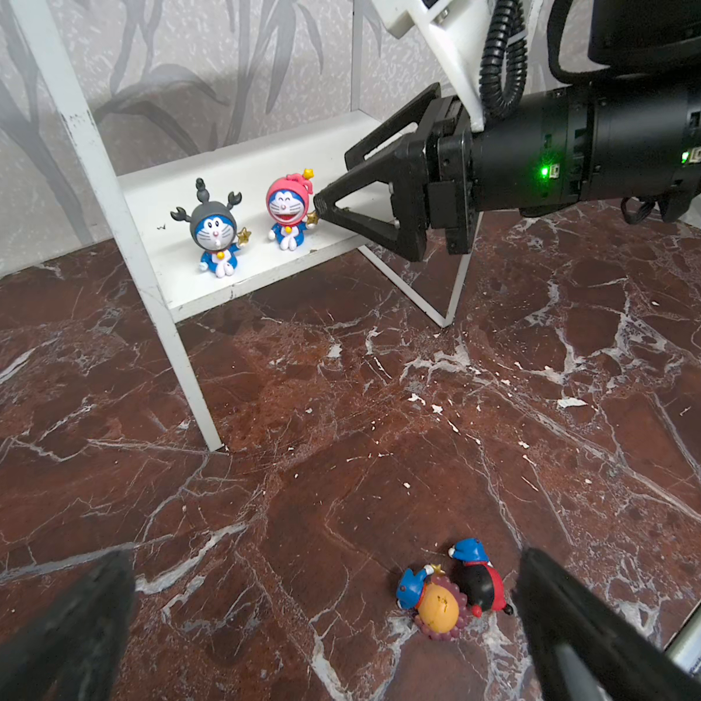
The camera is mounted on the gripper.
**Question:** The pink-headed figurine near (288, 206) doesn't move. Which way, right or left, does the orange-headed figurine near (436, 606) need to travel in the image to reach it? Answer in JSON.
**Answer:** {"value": "left"}

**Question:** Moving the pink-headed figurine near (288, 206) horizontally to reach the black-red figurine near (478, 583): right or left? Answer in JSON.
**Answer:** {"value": "right"}

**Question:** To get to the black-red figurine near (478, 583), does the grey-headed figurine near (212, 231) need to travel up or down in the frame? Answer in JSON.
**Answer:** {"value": "down"}

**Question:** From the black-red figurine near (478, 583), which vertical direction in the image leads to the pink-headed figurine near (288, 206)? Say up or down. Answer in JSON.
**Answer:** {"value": "up"}

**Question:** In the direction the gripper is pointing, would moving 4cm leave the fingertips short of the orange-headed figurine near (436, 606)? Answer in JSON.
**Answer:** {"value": true}

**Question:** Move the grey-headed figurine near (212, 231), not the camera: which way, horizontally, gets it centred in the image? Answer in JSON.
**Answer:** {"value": "right"}

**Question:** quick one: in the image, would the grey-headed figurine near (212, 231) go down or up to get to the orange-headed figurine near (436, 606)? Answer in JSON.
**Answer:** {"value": "down"}

